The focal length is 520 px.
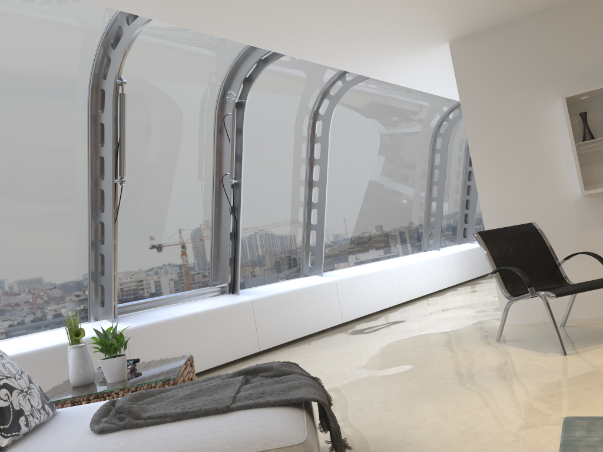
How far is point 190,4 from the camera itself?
3.73m

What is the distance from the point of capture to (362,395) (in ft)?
11.6

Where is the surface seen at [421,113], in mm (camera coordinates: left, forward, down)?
(-2037, 8875, -1916)

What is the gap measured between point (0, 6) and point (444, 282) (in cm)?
762

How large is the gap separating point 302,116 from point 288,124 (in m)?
0.26

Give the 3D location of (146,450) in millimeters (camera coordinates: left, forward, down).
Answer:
(508, 1716, 738)

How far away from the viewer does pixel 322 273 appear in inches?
280

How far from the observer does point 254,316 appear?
5795 millimetres

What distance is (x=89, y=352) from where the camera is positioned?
4372 mm

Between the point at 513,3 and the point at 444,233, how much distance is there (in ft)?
20.7

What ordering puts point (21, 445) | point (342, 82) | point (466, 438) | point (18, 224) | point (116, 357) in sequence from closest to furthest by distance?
point (21, 445), point (466, 438), point (116, 357), point (18, 224), point (342, 82)

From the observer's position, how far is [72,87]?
179 inches

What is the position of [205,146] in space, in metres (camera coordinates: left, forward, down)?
(1.06, 5.74, -0.87)

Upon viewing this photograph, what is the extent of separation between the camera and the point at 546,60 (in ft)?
16.1

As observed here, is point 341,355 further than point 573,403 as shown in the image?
Yes

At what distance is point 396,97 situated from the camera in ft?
26.2

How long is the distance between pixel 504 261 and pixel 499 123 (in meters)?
1.47

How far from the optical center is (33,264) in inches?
177

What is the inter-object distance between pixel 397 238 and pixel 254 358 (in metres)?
4.26

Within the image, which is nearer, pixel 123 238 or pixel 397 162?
pixel 123 238

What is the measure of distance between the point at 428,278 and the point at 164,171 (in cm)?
514

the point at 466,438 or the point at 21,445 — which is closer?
the point at 21,445

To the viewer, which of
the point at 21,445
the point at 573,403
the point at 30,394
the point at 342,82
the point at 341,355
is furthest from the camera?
the point at 342,82
